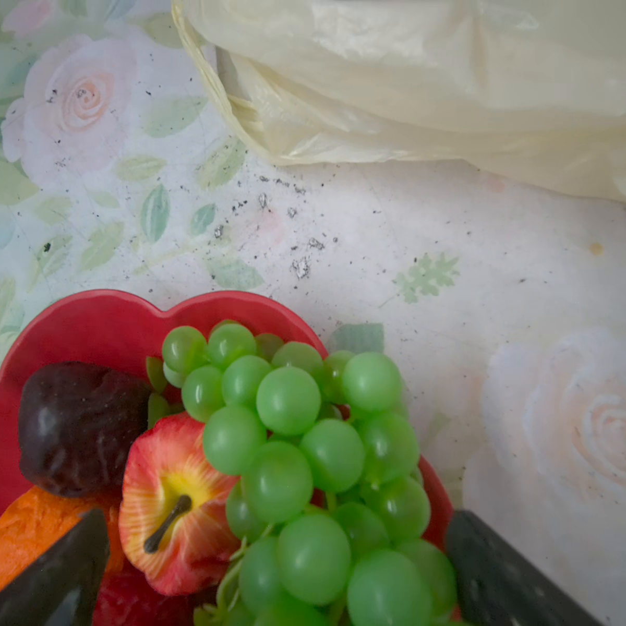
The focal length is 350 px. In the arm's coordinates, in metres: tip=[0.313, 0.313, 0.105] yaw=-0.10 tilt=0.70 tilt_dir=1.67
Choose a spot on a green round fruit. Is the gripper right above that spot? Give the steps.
Green round fruit: pixel (233, 431)
Spot straight below the gripper: (273, 532)
Error right in the picture ≈ -0.011 m
Error up in the picture ≈ 0.024 m
Picture right, in the arm's axes = (cos(yaw), sin(yaw)) = (cos(-0.10), sin(-0.10)) = (0.995, -0.100)
Picture up, in the arm's axes = (-sin(yaw), cos(yaw)) = (0.100, 0.995)
Move = error right * picture right + error up * picture up = -0.011 * (0.995, -0.100) + 0.024 * (0.100, 0.995) = (-0.009, 0.025) m
Target = tip + move = (0.313, 0.313) + (-0.009, 0.025) = (0.304, 0.338) m
Length of the move = sqrt((-0.009)^2 + 0.025^2) = 0.027 m
Lined up (within 0.02 m)? 0.027 >= 0.02, so no
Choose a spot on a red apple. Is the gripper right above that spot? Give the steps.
Red apple: pixel (178, 540)
Spot straight below the gripper: (273, 532)
Error right in the picture ≈ -0.037 m
Error up in the picture ≈ -0.011 m
Picture right, in the arm's axes = (cos(yaw), sin(yaw)) = (cos(-0.10), sin(-0.10)) = (0.995, -0.100)
Picture up, in the arm's axes = (-sin(yaw), cos(yaw)) = (0.100, 0.995)
Move = error right * picture right + error up * picture up = -0.037 * (0.995, -0.100) + (-0.011) * (0.100, 0.995) = (-0.038, -0.007) m
Target = tip + move = (0.313, 0.313) + (-0.038, -0.007) = (0.275, 0.306) m
Length of the move = sqrt((-0.038)^2 + (-0.007)^2) = 0.039 m
Lined up (within 0.02 m)? 0.039 >= 0.02, so no
